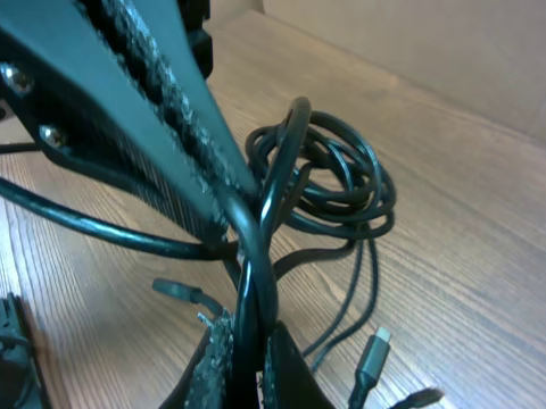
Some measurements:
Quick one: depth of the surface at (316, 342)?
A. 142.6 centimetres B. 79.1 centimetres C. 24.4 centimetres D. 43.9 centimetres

D

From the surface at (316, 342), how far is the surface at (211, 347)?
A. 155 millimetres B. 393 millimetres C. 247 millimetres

B

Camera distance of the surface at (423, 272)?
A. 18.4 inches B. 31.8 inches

A

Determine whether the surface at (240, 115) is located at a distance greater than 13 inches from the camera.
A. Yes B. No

A

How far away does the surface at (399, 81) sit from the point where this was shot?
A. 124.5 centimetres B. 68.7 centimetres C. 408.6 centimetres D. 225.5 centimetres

B

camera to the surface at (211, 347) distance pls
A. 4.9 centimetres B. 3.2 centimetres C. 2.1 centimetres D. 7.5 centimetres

D

